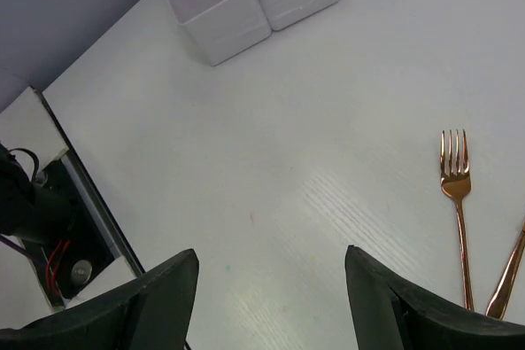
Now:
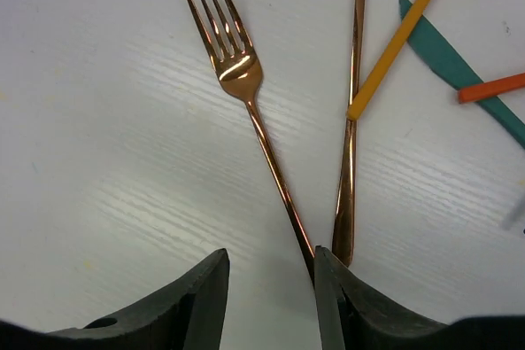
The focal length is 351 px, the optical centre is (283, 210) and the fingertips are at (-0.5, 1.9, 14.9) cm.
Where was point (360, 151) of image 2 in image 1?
out of view
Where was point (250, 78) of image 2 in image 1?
[461, 188]
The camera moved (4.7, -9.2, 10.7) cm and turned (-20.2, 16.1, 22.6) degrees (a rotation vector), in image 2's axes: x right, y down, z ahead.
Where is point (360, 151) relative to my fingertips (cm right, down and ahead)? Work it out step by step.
Match in image 1: out of view, so can't triangulate
Depth ≈ 17.9 cm
Right of the camera = (x - centre x) · depth / focal length = (360 - 283) · 17.9 / 351 = 3.9 cm
Down from the camera = (y - centre y) · depth / focal length = (151 - 210) · 17.9 / 351 = -3.0 cm
Offset = (right, down, depth) - fingertips = (3.9, -3.0, 17.9) - (-0.5, 1.9, 14.9) = (4.4, -4.9, 3.0) cm
Between the fingers? no
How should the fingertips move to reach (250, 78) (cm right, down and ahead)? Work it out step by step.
Match in image 1: (461, 188)
Lens distortion: small
Without the rotation = (461, 188) rotated by (20.2, -16.1, -22.6) degrees = (318, 14)
Shift in x = 318 - 250 = 68 px
Pixels from centre = 318 - 283 = 35 px
Depth = (focal length · move right - pixels from centre · move ahead) / shift = (351 · 4.7 - 35 · 10.7) / 68 = (1649.7 - 374.5) / 68 = 1275.2 / 68 = 18.8 cm
Right of the camera = (x - centre x) · depth / focal length = (250 - 283) · 18.8 / 351 = -1.8 cm
Down from the camera = (y - centre y) · depth / focal length = (78 - 210) · 18.8 / 351 = -7.1 cm
Offset = (right, down, depth) - fingertips = (-1.8, -7.1, 18.8) - (-0.5, 1.9, 14.9) = (-1.3, -9.0, 3.9) cm
Between the fingers? no
